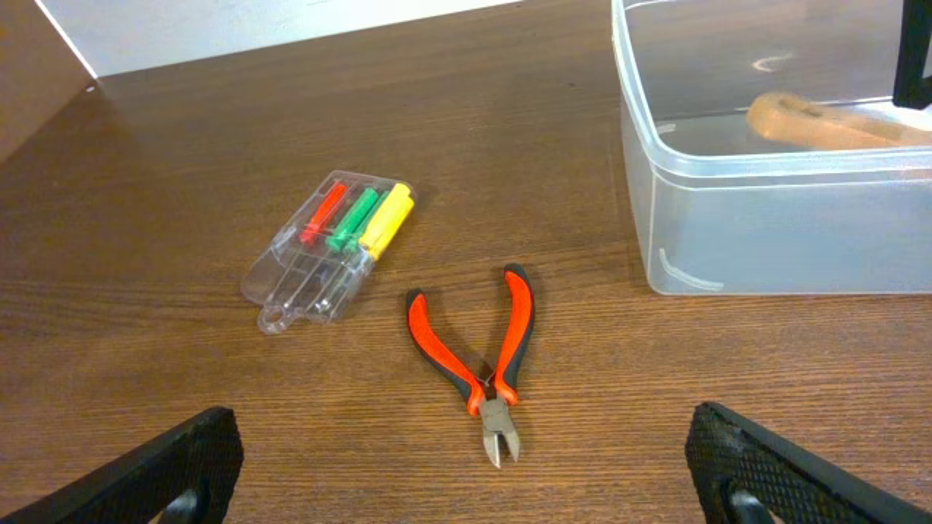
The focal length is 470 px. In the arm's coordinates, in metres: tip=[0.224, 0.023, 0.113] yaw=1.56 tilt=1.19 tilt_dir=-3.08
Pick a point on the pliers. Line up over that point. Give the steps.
Pliers: pixel (484, 406)
Going straight down, the gripper lands: below the picture
Offset right in the picture ~ -0.012 m
Offset up in the picture ~ 0.059 m
Picture right, in the arm's axes = (cos(yaw), sin(yaw)) = (cos(1.56), sin(1.56)) = (0.011, 1.000)
Picture up, in the arm's axes = (-sin(yaw), cos(yaw)) = (-1.000, 0.011)
Move = offset right * picture right + offset up * picture up = -0.012 * (0.011, 1.000) + 0.059 * (-1.000, 0.011) = (-0.059, -0.011) m
Goal = tip + move = (0.224, 0.023) + (-0.059, -0.011) = (0.165, 0.012) m
Length of the move = sqrt((-0.059)**2 + (-0.011)**2) = 0.060 m
Lined up before moving (within 0.02 m)? 0.060 >= 0.02, so no
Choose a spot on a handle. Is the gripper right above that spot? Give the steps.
Handle: pixel (431, 348)
Going straight down, the gripper lands: below the picture
Offset right in the picture ~ -0.038 m
Offset up in the picture ~ 0.092 m
Picture right, in the arm's axes = (cos(yaw), sin(yaw)) = (cos(1.56), sin(1.56)) = (0.011, 1.000)
Picture up, in the arm's axes = (-sin(yaw), cos(yaw)) = (-1.000, 0.011)
Move = offset right * picture right + offset up * picture up = -0.038 * (0.011, 1.000) + 0.092 * (-1.000, 0.011) = (-0.092, -0.037) m
Goal = tip + move = (0.224, 0.023) + (-0.092, -0.037) = (0.132, -0.014) m
Length of the move = sqrt((-0.092)**2 + (-0.037)**2) = 0.099 m
Lined up (within 0.02 m)? 0.099 >= 0.02, so no
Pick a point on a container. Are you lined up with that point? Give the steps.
Container: pixel (772, 217)
Going straight down, the gripper lands: below the picture
Offset right in the picture ~ 0.113 m
Offset up in the picture ~ 0.099 m
Picture right, in the arm's axes = (cos(yaw), sin(yaw)) = (cos(1.56), sin(1.56)) = (0.011, 1.000)
Picture up, in the arm's axes = (-sin(yaw), cos(yaw)) = (-1.000, 0.011)
Move = offset right * picture right + offset up * picture up = 0.113 * (0.011, 1.000) + 0.099 * (-1.000, 0.011) = (-0.098, 0.114) m
Goal = tip + move = (0.224, 0.023) + (-0.098, 0.114) = (0.126, 0.137) m
Length of the move = sqrt((-0.098)**2 + 0.114**2) = 0.150 m
Lined up (within 0.02 m)? 0.150 >= 0.02, so no
